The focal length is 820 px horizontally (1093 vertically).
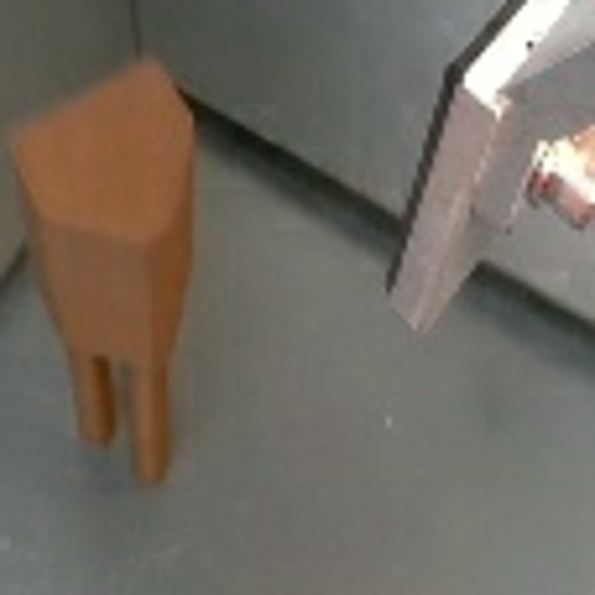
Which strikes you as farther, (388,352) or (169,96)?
(388,352)

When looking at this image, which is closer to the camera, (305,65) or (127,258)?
(127,258)

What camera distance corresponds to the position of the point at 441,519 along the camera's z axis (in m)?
0.26

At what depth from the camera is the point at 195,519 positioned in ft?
0.83

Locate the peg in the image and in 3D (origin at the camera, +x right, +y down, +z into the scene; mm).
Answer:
(117, 200), at (-39, -16, 175)

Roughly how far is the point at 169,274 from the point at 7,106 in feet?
0.40

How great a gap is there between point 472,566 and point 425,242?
15.5 cm

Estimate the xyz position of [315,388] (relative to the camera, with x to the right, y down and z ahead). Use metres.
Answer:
(0.005, 0.023, 0.278)

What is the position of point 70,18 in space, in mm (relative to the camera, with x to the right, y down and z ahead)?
(-85, -79, 295)

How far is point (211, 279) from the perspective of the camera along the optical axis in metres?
0.29

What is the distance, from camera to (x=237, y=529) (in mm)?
253

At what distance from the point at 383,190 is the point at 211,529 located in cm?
11.1

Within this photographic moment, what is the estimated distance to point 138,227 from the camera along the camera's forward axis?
0.17 m

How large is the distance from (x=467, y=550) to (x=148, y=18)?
0.19 metres

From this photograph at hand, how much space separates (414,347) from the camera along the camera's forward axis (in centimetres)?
28.9

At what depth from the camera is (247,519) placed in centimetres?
25.5

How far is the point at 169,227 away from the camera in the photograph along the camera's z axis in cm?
17.6

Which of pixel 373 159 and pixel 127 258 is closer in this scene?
pixel 127 258
